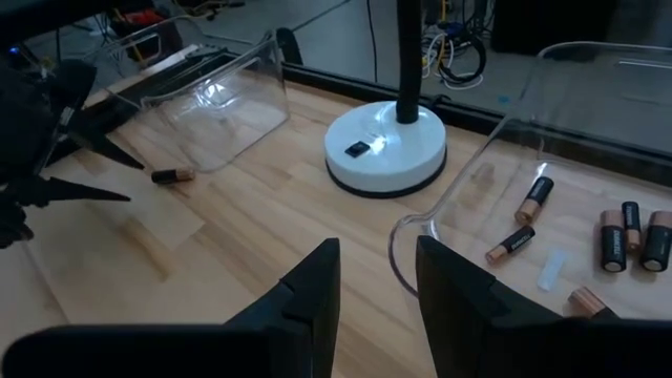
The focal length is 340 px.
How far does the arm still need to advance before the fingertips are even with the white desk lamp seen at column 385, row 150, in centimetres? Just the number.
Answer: 22.4
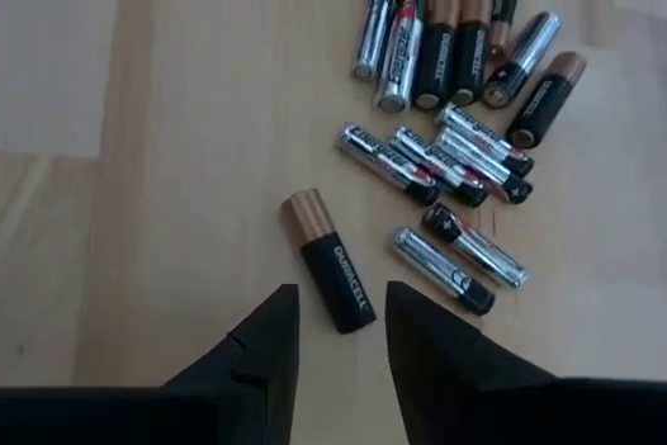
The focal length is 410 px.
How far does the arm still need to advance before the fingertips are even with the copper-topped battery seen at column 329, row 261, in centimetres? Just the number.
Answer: 2.8
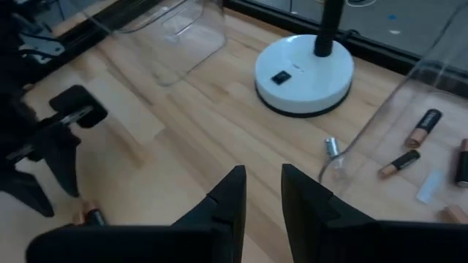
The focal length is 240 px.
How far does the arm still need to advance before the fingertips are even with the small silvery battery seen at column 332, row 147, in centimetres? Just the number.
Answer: 13.9
